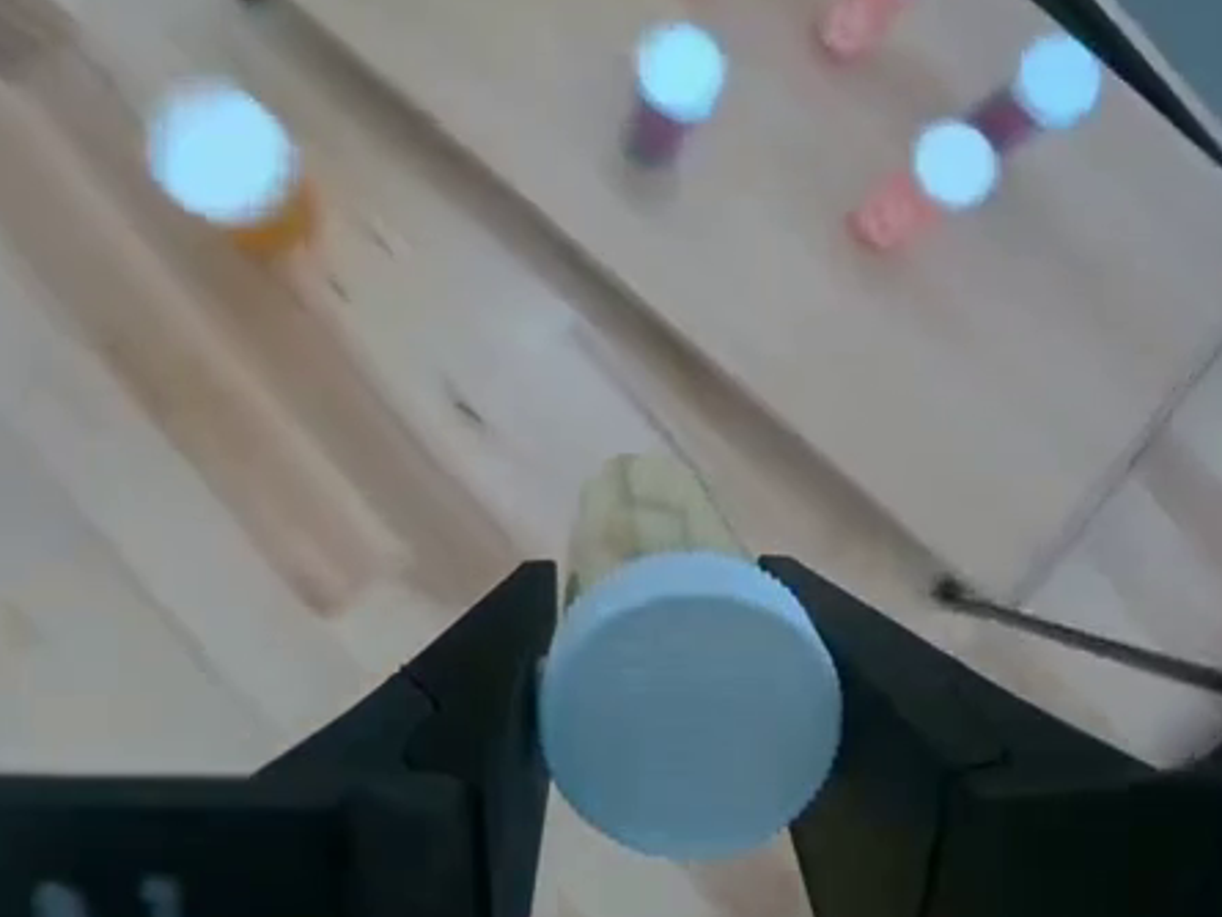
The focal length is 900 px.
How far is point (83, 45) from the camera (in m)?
0.37
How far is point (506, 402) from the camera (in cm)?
37.7
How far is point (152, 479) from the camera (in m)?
0.36
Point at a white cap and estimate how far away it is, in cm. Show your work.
Pixel: (687, 685)
Edge pixels: (690, 553), (690, 857)
Apparent size = 857 − 553 = 304 px
Physical size ≈ 2.8 cm
Depth = focal length × physical size ÷ apparent size = 900 × 2.8 ÷ 304 = 8.3 cm
